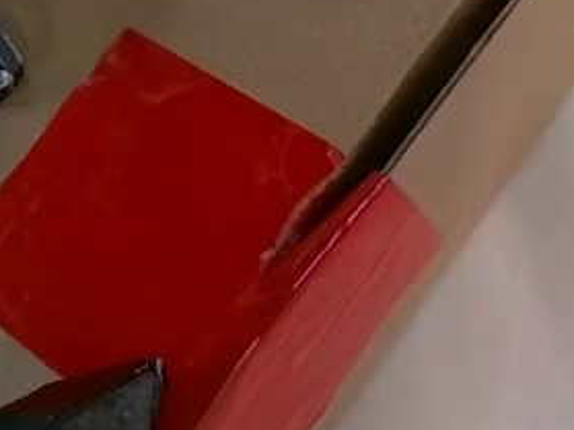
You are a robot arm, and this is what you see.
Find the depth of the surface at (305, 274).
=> ~104 millimetres
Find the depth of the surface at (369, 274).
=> ~123 millimetres
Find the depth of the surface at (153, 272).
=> ~110 millimetres
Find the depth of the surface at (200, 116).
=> ~115 millimetres
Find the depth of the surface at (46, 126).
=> ~123 millimetres
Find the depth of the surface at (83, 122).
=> ~121 millimetres
